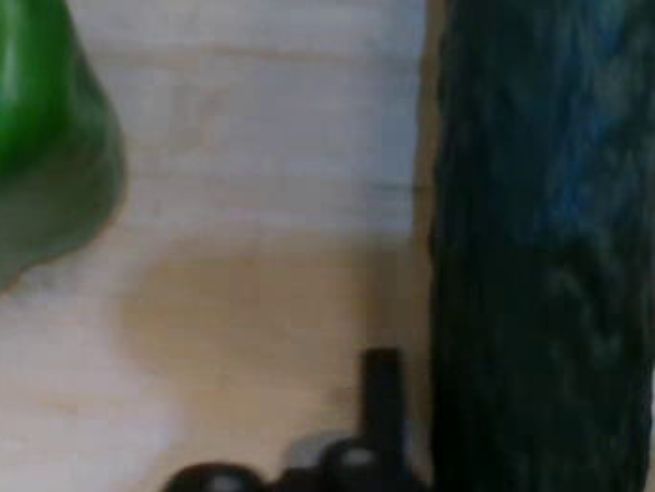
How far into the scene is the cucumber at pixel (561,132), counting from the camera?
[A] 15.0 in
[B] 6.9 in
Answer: B
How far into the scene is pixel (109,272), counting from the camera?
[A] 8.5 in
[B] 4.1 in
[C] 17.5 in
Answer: A
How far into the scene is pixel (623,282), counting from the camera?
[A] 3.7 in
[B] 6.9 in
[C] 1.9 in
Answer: B
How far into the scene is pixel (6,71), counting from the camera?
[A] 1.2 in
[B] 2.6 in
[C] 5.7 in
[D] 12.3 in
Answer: C
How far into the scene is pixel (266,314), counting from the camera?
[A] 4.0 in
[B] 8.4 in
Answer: B
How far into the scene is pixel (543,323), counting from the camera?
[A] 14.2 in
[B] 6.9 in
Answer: B
